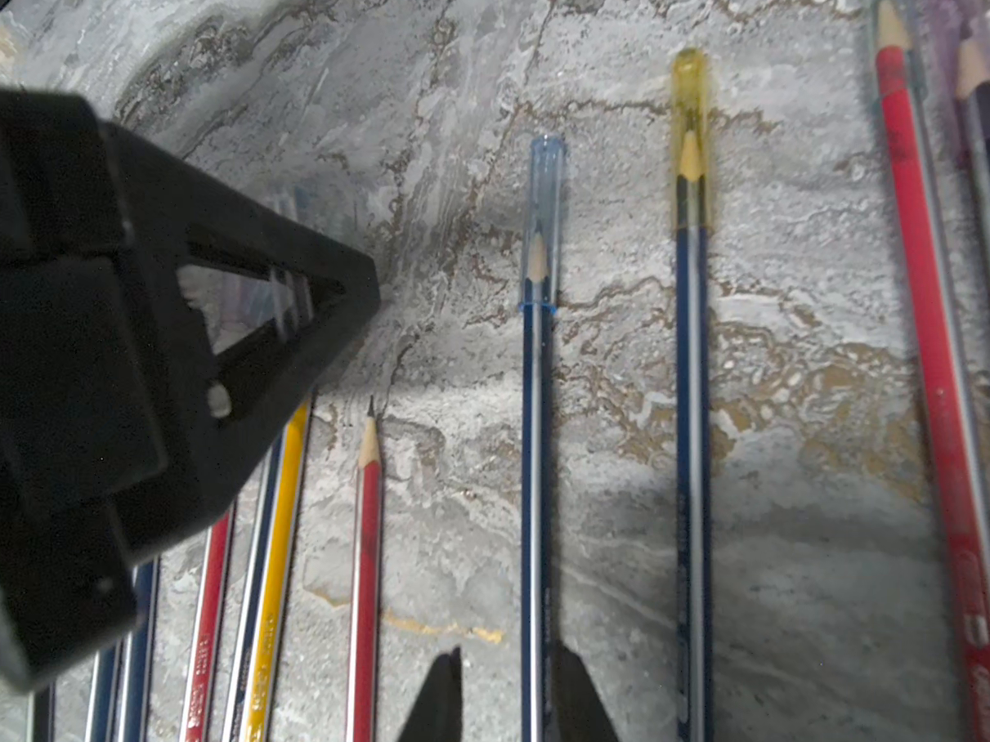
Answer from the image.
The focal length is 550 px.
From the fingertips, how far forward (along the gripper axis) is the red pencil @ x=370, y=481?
~6.8 centimeters.
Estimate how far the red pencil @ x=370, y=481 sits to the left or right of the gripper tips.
Left by 4.2 centimeters.
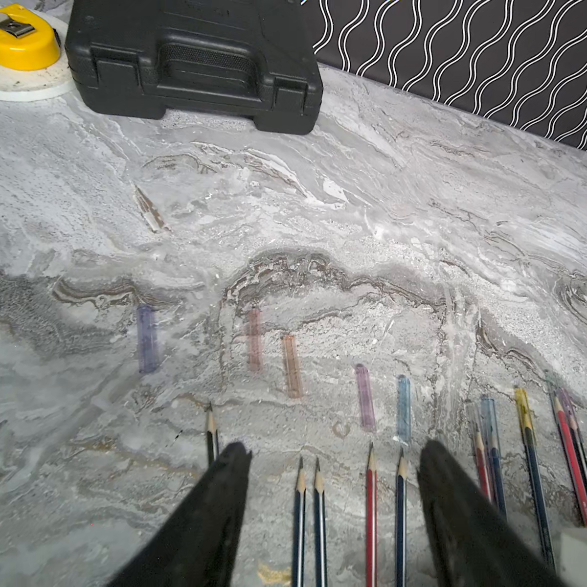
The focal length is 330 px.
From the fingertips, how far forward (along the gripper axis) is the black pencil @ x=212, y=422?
~9.5 centimeters.
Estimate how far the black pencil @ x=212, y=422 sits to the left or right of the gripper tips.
Left by 8.5 centimeters.
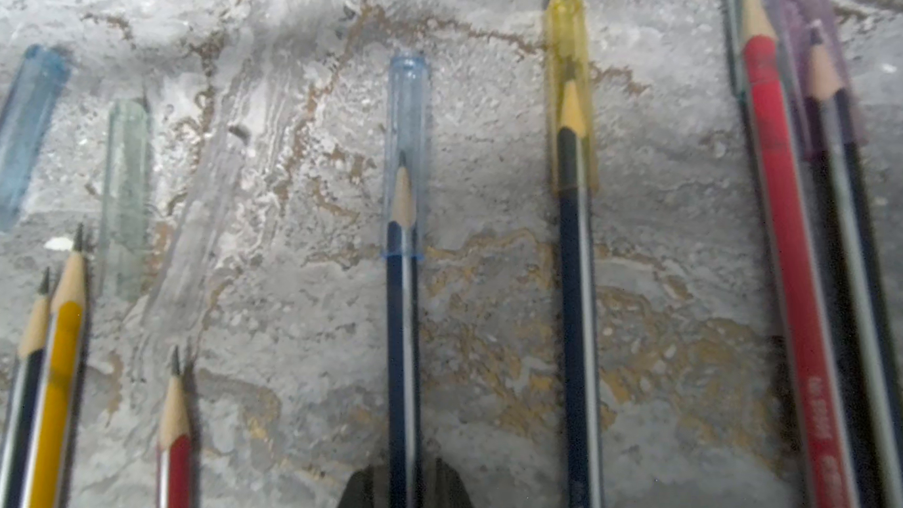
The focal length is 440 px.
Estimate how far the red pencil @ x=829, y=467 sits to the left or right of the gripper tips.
Right by 8.3 centimeters.
